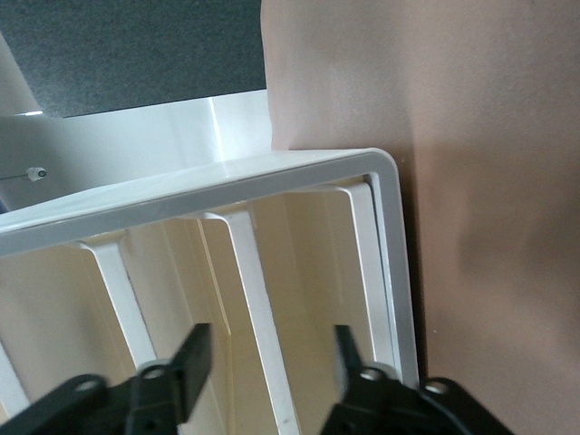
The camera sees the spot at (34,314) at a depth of 19.6 centimeters.
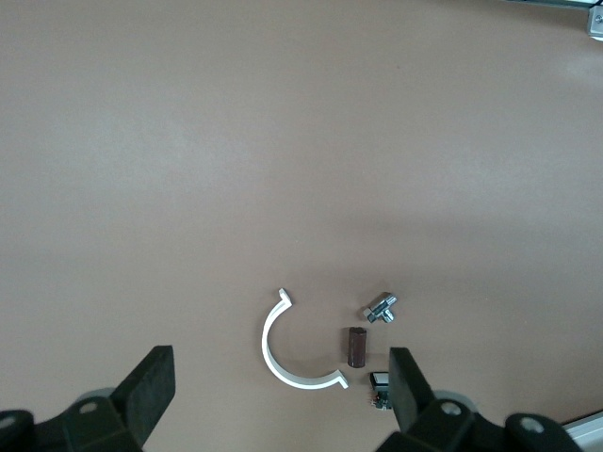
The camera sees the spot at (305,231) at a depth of 59.7 centimeters.
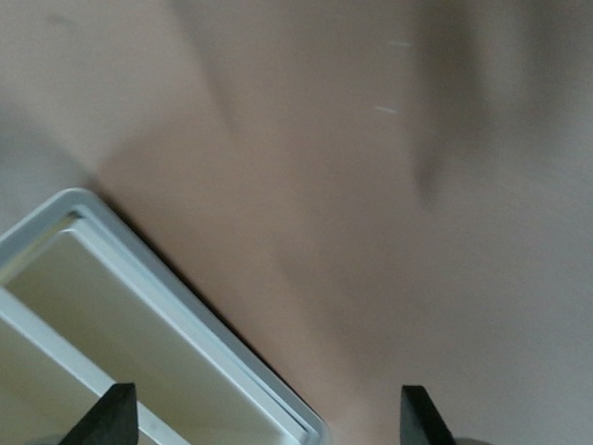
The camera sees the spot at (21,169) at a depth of 34.5 centimeters.
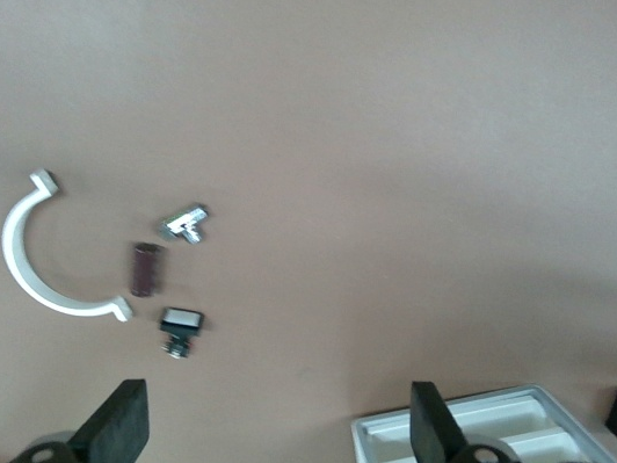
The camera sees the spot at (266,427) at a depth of 64.2 centimeters.
